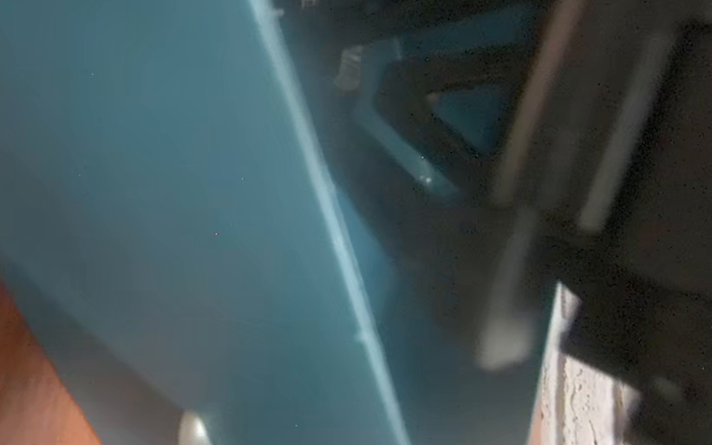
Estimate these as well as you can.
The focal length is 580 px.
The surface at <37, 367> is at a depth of 100 mm.
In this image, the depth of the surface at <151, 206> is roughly 68 mm.
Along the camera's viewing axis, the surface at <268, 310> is 73 mm out.
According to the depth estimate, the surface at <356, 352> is 74 mm from the camera.
